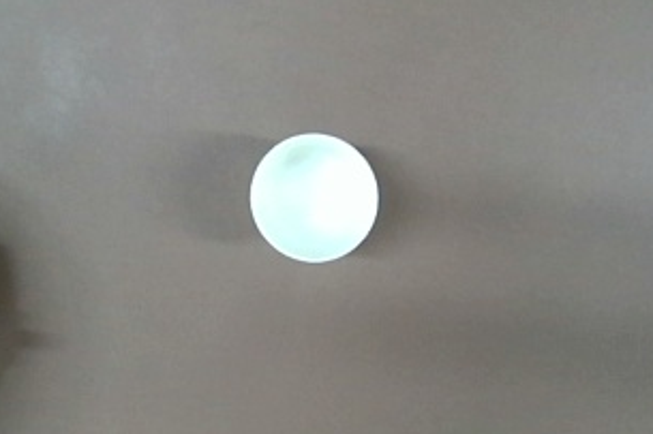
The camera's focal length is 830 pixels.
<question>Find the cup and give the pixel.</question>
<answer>(313, 197)</answer>
